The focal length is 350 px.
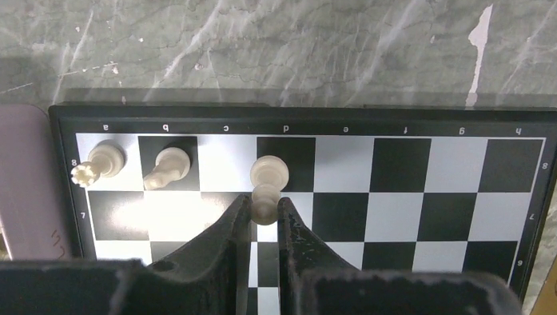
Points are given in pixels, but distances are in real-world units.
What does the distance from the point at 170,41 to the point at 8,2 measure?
0.085m

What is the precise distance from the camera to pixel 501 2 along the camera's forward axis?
18.2 centimetres

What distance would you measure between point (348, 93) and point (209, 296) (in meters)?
0.159

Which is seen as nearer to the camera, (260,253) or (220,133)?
(220,133)

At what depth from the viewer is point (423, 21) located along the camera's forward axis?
0.605ft

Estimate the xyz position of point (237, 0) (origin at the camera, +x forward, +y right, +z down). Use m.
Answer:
(0.180, -0.021, -0.082)

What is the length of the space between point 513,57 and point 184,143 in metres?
0.188

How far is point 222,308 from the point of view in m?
0.068

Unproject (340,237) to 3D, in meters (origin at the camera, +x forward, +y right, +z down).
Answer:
(0.202, 0.037, 0.047)

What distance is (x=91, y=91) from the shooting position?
193 millimetres

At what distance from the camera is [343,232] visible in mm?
201

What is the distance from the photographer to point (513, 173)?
0.193 meters

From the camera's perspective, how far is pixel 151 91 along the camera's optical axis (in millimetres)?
193

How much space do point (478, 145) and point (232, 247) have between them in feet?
0.522

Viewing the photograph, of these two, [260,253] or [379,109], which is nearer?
[379,109]

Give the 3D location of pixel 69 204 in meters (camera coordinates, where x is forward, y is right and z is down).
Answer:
(0.194, -0.118, 0.026)

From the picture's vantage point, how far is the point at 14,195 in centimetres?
16.7

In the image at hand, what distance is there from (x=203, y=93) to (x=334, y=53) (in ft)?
0.249

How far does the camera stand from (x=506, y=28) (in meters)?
0.186

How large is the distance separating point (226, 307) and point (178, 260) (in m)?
0.016
